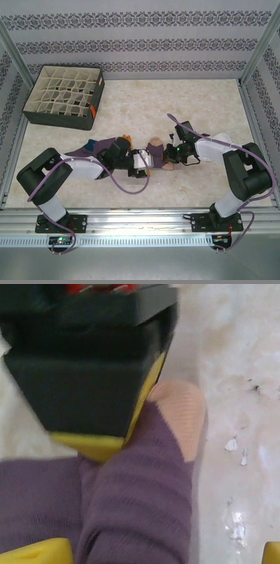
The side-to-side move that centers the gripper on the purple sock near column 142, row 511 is 0.009 m to the left.
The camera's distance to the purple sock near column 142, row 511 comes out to 0.113 m.
